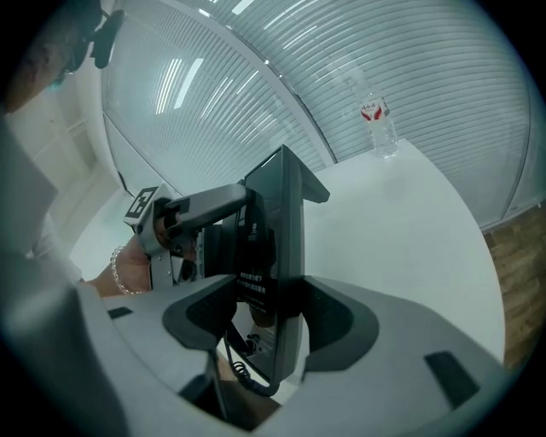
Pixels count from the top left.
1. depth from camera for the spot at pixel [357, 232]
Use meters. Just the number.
0.224
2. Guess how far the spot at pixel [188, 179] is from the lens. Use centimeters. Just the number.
77.5
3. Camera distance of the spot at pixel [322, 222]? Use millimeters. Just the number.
299
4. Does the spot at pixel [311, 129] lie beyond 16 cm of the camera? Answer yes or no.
yes
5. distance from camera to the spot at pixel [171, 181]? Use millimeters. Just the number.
858
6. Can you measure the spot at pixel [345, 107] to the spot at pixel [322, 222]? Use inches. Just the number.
14.0
